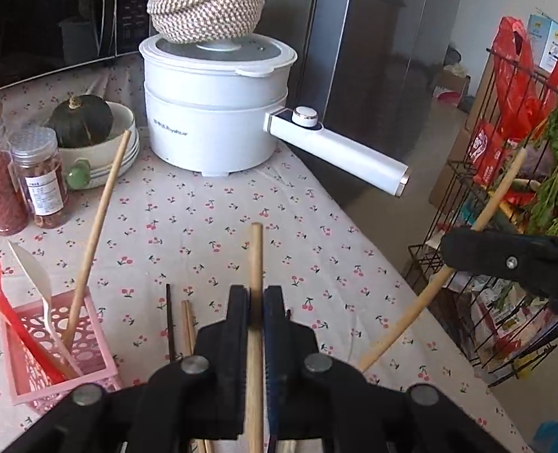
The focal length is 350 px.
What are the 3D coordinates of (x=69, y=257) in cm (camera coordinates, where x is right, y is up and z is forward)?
(-24.4, -3.9, 35.2)

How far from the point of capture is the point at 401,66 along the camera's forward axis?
791 millimetres

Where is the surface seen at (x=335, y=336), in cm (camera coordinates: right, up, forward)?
(6.0, -11.5, 34.6)

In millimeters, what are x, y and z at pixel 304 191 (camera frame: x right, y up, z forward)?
(39, 53, 526)

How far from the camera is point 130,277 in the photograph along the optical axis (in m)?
0.354

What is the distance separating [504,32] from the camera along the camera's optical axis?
1.094 ft

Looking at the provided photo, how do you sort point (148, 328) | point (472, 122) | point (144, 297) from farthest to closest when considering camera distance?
point (472, 122)
point (144, 297)
point (148, 328)

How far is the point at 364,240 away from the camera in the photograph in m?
0.468

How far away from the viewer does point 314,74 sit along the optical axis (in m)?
0.594

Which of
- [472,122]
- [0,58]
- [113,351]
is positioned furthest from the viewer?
[472,122]

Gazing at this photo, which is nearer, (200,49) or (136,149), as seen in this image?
(200,49)

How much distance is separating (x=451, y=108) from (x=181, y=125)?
238.1cm

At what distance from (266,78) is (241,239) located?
210 mm

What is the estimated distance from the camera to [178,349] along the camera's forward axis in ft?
1.004

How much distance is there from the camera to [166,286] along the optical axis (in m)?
0.357

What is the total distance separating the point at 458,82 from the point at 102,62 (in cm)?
245.8

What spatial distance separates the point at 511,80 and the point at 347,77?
0.332m

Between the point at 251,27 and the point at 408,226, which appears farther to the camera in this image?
the point at 408,226

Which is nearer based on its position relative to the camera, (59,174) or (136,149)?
(59,174)

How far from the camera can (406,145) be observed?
1.235 meters

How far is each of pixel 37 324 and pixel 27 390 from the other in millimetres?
58

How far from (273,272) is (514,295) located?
0.319 meters

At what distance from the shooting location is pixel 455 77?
216.9 cm
